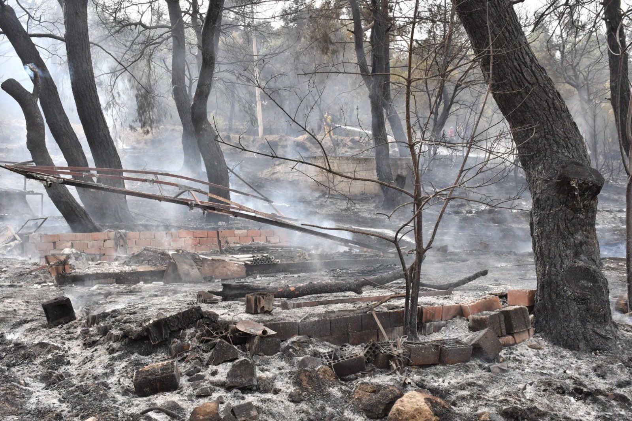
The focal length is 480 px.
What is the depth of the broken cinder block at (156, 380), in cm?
314.1
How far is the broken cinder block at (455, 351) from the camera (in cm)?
369.1
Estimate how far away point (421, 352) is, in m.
3.62
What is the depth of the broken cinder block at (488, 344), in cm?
383.6
